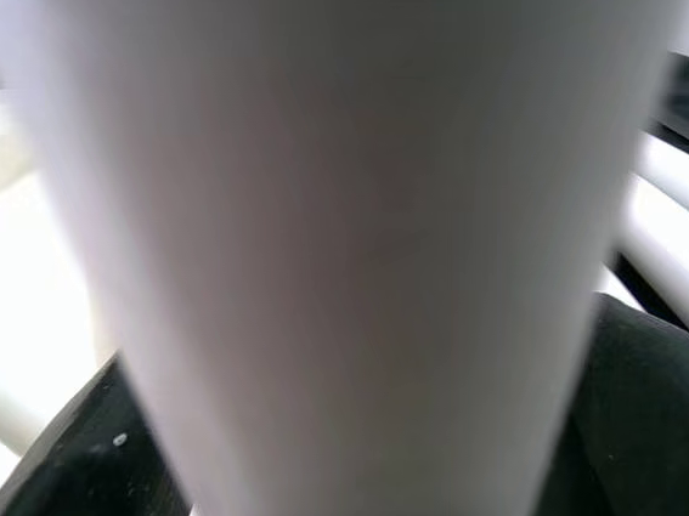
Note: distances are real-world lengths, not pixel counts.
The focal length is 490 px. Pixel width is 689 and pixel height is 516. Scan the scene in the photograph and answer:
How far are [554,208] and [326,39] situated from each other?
0.039 meters

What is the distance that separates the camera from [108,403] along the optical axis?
6.5cm

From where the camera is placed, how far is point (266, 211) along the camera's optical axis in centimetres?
5.1

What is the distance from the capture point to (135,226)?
63 mm

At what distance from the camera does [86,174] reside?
0.068 metres

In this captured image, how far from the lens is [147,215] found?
60 millimetres

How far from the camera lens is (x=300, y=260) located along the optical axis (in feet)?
0.172

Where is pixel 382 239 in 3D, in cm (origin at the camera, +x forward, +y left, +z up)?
(5.1, -0.4, 0.2)

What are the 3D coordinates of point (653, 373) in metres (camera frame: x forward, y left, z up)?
(0.063, -0.040, -0.015)

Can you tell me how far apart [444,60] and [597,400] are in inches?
1.98

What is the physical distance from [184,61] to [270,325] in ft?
0.098

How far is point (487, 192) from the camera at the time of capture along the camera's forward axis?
0.051m

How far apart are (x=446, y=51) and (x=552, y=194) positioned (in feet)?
0.093

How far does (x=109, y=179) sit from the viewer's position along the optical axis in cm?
6.4

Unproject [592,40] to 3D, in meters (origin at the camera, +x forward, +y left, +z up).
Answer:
(0.065, -0.033, 0.029)

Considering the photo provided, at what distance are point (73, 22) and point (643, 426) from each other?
8.5 centimetres

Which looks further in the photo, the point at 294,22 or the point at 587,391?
the point at 587,391

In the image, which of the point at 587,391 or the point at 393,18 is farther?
the point at 587,391

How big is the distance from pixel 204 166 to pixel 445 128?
0.083ft

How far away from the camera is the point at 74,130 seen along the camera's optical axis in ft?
0.216

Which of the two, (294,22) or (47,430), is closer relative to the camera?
(294,22)
